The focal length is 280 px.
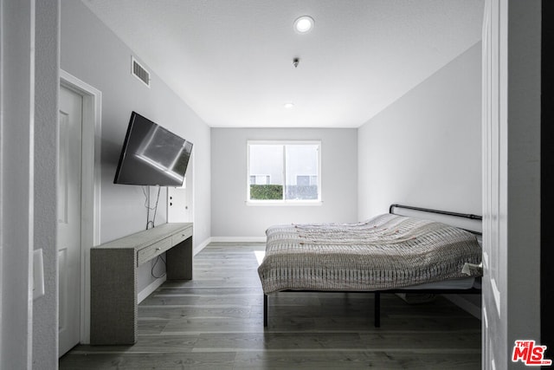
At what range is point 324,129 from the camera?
20.0 feet

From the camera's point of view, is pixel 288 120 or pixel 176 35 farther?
pixel 288 120

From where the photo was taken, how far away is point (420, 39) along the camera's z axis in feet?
7.97

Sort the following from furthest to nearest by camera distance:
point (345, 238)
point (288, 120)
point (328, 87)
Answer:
point (288, 120) > point (328, 87) > point (345, 238)

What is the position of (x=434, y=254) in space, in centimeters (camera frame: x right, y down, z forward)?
(131, 57, 228)

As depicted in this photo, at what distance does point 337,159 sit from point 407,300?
146 inches

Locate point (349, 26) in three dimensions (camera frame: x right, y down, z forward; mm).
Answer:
(589, -1291, 2244)

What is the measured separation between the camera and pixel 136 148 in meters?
2.38

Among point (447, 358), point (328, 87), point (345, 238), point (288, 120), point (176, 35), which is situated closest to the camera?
point (447, 358)

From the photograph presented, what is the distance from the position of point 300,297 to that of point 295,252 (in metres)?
0.90

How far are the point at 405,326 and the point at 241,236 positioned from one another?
411cm

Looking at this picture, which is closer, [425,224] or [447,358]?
[447,358]

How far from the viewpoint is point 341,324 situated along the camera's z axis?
7.93 ft

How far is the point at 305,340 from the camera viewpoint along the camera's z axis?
2174 millimetres

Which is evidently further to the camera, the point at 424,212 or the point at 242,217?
the point at 242,217

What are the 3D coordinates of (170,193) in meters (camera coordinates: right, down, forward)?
(-1.50, 0.12, 3.86)

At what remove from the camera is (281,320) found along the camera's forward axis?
2498 millimetres

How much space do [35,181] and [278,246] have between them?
207cm

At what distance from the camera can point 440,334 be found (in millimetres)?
2250

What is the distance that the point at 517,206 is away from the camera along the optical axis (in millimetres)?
533

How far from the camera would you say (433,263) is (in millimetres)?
2250

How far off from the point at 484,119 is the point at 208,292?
3.01 m

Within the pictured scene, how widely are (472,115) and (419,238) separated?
1248mm
